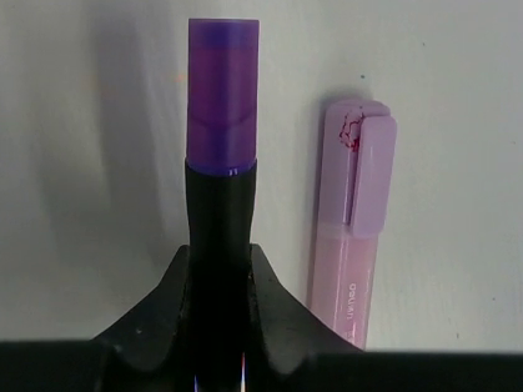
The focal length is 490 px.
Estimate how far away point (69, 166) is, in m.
0.130
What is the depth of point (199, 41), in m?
0.098
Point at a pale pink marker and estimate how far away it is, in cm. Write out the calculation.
Location: (358, 126)
Opposite edges: (317, 220), (383, 226)
Size in the image = sqrt((383 - 317)**2 + (226 - 220)**2) = 66 px
Real size ~ 2.2 cm
Distance from the camera = focal length * real size / size in the image = 490 * 2.2 / 66 = 16.3 cm
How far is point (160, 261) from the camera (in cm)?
14.9
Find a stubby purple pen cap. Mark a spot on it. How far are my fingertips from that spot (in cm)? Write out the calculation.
Where the fingertips would meet: at (220, 255), depth ~ 14.9 cm
Stubby purple pen cap: at (222, 45), depth ~ 9.7 cm
Ahead = object depth - fingertip depth = 9.7 - 14.9 = -5.2 cm
Right of the fingertips ~ 0.1 cm
Down from the fingertips ~ -4.8 cm
Total distance = sqrt(ahead**2 + right**2 + down**2) = sqrt((-5.2)**2 + 0.1**2 + (-4.8)**2) = 7.1 cm
